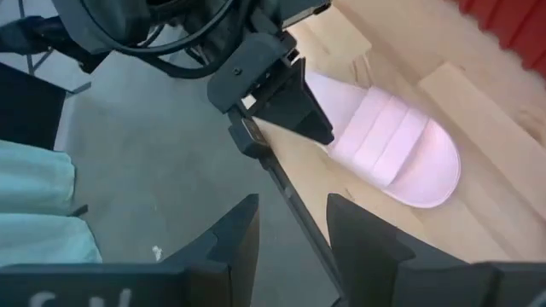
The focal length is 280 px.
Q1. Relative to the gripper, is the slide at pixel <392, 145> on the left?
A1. Nope.

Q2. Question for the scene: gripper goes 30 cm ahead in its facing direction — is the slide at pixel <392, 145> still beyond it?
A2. Nope.

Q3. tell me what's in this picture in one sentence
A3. a black robot gripper is at a pink slipper on a light wooden table, with another gripper's dark fingers in the foreground, a grey floor below and some pale teal fabric off to the left.

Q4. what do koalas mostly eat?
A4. koalas mostly eat eucalyptus leaves.

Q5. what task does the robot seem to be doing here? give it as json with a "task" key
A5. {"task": "handling a pink slipper on a wooden table"}

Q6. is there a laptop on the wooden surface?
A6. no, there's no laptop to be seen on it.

